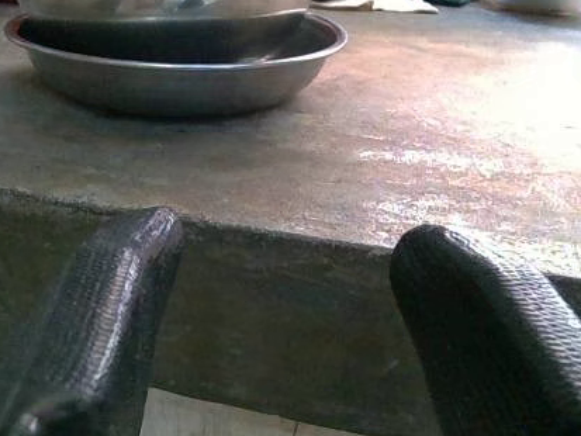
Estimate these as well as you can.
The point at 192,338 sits 19.6 cm from the camera.
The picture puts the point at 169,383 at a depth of 21.0 cm.
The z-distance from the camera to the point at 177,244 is 9.8 cm.
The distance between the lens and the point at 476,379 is 7.7 cm.
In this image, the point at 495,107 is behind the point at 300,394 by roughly 9.3 cm.
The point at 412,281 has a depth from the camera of 10.0 cm.
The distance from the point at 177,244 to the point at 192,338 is 10.5 cm.
